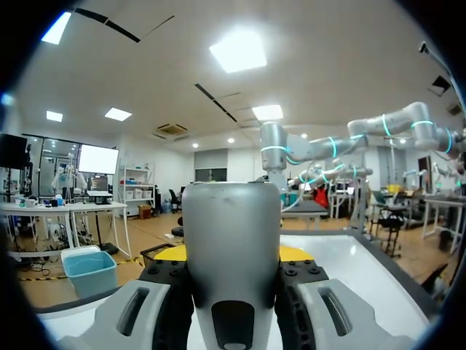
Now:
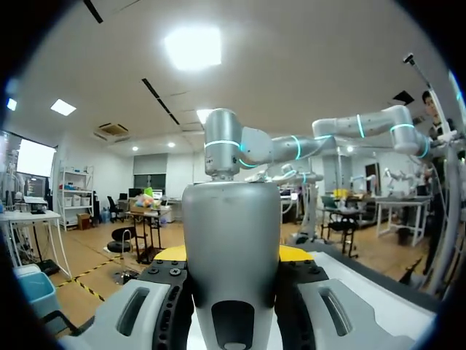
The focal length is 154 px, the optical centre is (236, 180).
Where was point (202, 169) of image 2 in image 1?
[261, 164]
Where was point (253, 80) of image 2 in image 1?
[299, 77]
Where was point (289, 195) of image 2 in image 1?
[344, 189]
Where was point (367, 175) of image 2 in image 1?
[419, 169]
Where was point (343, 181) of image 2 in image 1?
[396, 176]
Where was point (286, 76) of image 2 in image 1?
[329, 70]
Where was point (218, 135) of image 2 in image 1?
[270, 142]
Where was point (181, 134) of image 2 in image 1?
[240, 130]
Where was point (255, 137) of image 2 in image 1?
[297, 141]
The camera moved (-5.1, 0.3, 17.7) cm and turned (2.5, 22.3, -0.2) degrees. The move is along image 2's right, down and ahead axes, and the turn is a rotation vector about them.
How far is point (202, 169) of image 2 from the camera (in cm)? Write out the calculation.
In image 1: (261, 164)
Lens distortion: small
Corrected for the turn = (261, 164) rotated by (-2.5, -22.3, 0.2) degrees = (200, 171)
Shift in x = 200 - 202 = -2 px, too small to triangulate
Depth by eye ~ 510.5 cm
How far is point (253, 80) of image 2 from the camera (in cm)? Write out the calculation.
In image 1: (299, 77)
Lens distortion: too large to triangulate
Depth by eye ~ 195.8 cm
